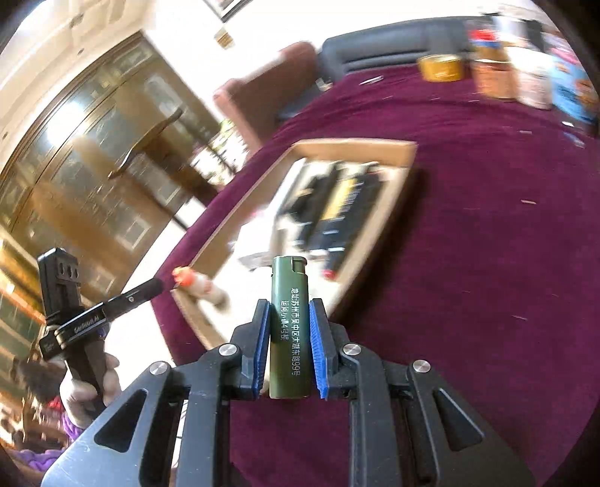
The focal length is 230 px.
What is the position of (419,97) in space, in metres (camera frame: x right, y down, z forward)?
(0.253, -0.286, 0.326)

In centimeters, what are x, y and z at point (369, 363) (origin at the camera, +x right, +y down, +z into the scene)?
(2.8, 4.1, 6.9)

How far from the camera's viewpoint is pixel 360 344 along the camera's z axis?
0.544 ft

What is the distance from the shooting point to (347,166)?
303 millimetres

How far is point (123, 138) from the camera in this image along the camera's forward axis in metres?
2.13

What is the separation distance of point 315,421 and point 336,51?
178.4 cm

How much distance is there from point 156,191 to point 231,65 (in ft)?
6.01

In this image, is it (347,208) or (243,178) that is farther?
(243,178)

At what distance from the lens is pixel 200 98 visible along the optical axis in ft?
8.60

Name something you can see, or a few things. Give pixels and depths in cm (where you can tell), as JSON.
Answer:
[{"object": "purple cloth", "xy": [487, 225]}, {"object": "lighter", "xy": [289, 330], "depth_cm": 10.5}]

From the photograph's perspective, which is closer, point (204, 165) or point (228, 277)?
point (228, 277)

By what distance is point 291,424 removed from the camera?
0.486ft

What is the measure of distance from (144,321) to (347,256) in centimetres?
218.5

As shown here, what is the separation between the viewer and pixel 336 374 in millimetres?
70

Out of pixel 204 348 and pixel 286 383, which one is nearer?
pixel 286 383

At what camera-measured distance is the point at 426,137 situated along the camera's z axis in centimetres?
25.9

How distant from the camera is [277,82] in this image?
1238 millimetres

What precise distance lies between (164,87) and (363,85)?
10.116 feet
